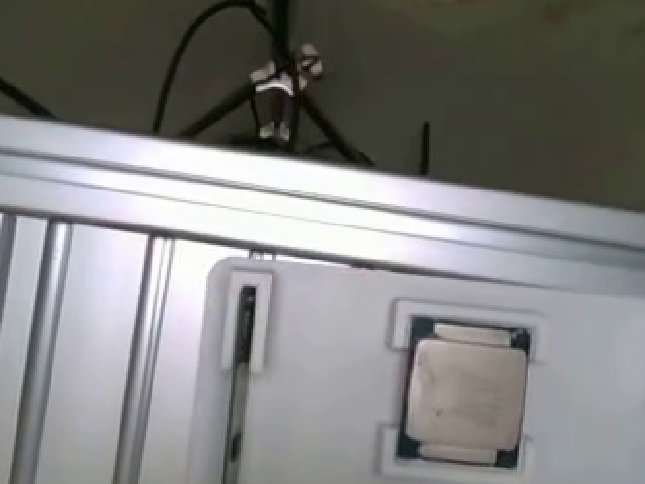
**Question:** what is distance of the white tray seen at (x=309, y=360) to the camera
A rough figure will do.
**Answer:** 29 cm.

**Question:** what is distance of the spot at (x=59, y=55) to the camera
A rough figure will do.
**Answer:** 115 cm.

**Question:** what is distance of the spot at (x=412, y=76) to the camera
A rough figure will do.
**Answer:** 119 cm.

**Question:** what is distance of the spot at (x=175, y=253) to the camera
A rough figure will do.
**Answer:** 30 cm.

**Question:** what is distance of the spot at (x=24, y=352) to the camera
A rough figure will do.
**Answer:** 29 cm.

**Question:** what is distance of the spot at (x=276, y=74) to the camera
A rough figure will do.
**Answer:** 76 cm.

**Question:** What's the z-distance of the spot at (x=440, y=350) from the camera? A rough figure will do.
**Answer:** 28 cm.

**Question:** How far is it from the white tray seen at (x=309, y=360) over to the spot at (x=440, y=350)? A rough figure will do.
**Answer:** 5 cm.

